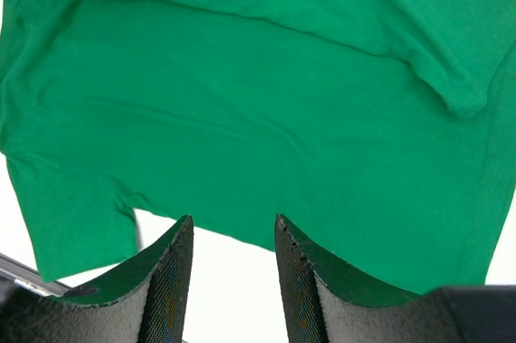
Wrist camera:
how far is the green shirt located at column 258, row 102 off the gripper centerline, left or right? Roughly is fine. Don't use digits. right by twenty-two millimetres
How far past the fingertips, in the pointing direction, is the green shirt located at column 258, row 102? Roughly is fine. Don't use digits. two hundred eight millimetres
